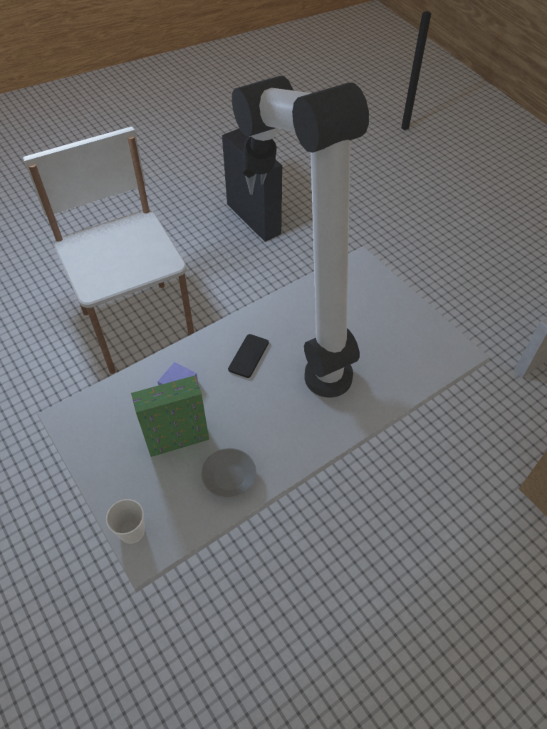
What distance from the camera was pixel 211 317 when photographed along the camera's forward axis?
2.921 meters

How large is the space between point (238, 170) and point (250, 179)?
1.528 metres

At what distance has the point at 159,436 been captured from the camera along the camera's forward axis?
1.595m

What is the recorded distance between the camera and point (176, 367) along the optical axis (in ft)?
5.881

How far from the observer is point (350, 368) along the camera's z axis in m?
1.793

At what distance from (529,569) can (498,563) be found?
10.7cm

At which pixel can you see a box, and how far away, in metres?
(171,415), 1.541 metres

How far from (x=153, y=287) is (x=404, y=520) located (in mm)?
1604

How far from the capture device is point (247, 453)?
1.669 meters

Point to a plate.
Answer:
(228,473)

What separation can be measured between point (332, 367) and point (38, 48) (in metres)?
3.477

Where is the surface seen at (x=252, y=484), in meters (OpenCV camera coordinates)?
(-0.053, 0.306, 1.588)

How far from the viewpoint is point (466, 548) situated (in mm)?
2266

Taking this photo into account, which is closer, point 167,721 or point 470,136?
point 167,721

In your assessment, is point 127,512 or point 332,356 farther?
point 332,356

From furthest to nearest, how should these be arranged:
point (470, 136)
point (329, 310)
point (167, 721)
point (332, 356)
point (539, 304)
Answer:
point (470, 136) → point (539, 304) → point (167, 721) → point (332, 356) → point (329, 310)

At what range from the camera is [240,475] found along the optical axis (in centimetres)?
162.6

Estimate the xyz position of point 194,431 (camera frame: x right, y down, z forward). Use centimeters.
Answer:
(-20.8, 17.6, 163.5)

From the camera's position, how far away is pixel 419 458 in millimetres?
2484
